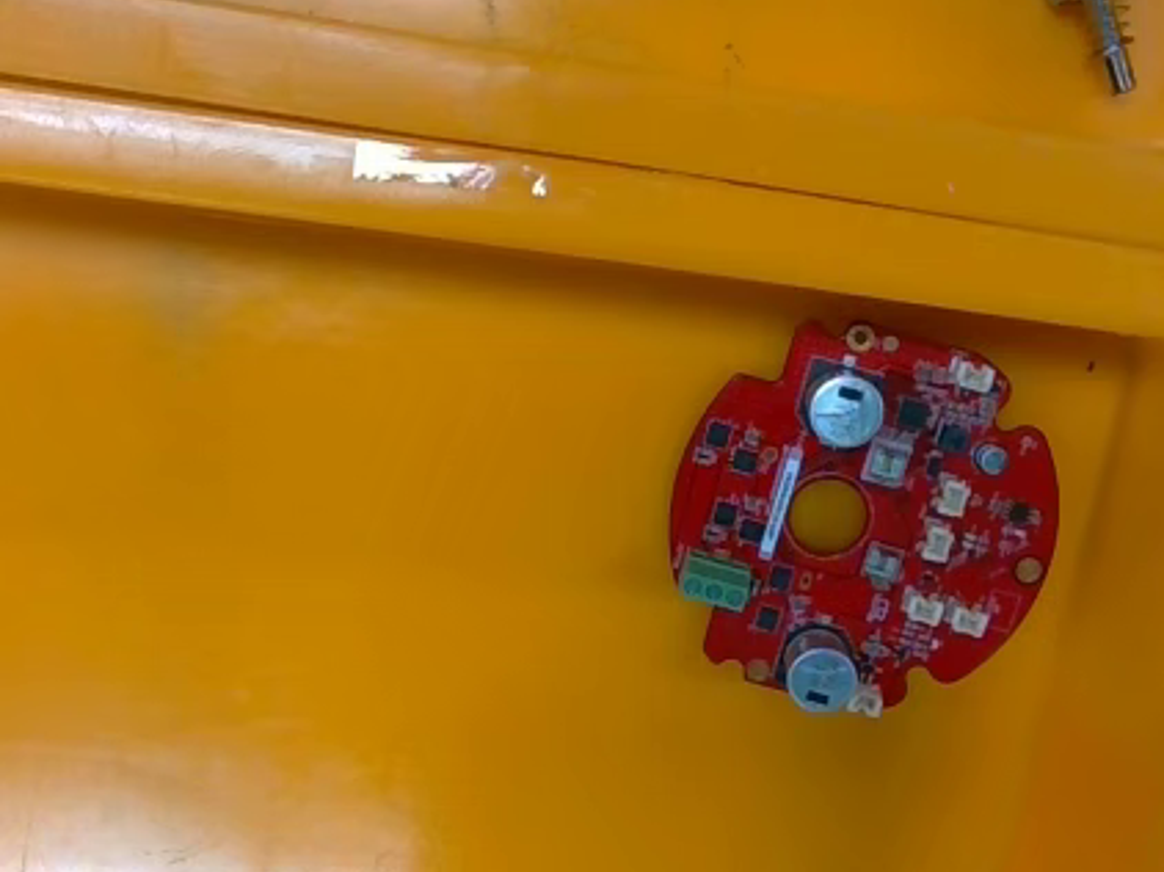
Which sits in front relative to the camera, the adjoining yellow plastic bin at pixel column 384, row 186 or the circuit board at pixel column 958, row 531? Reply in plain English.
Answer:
The adjoining yellow plastic bin is closest.
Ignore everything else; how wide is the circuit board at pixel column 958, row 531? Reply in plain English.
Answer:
92 mm wide.
